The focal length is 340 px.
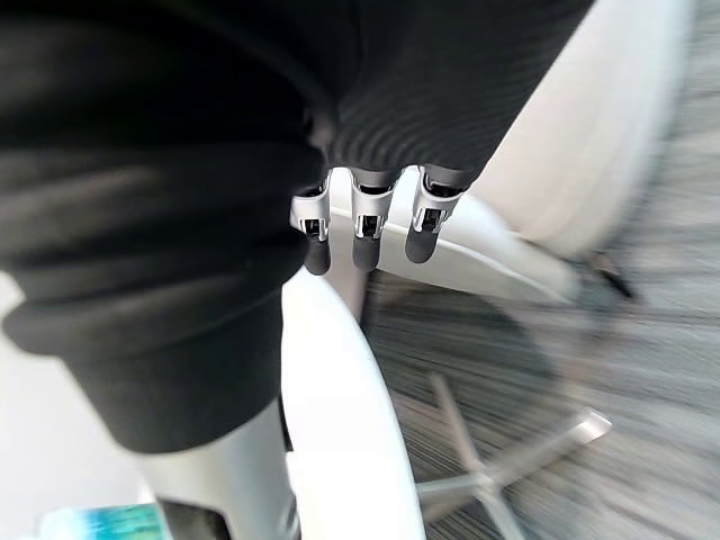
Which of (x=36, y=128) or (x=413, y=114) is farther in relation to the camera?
(x=413, y=114)

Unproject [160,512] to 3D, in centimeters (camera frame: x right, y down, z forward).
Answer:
(-3.6, 4.4, 6.4)

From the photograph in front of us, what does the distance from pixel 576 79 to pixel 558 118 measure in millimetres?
34

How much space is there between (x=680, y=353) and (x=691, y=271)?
4.72 inches

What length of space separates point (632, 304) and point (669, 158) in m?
0.238

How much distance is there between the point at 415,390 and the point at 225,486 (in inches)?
33.69

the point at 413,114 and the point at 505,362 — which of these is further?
the point at 505,362

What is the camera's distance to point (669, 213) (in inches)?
20.38

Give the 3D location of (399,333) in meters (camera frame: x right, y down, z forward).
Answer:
(0.140, 0.143, 0.954)

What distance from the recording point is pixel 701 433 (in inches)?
17.55

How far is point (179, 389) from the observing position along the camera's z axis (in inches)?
2.17

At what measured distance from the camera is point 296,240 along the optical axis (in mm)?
63

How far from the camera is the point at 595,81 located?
289mm

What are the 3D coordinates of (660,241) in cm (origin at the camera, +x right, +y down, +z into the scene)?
(48.0, -6.4, 52.0)

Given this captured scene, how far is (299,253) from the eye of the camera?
0.210ft

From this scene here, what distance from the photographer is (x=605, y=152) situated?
29.6cm

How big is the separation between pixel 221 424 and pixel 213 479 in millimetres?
12

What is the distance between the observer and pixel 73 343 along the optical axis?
49 millimetres

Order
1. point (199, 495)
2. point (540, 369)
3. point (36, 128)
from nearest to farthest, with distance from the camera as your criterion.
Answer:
point (36, 128), point (199, 495), point (540, 369)

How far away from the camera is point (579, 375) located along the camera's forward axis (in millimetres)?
578

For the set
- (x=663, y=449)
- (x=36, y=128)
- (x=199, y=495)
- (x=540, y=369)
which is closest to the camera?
(x=36, y=128)

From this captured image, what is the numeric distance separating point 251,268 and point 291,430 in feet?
0.670

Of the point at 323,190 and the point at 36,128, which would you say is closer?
the point at 36,128
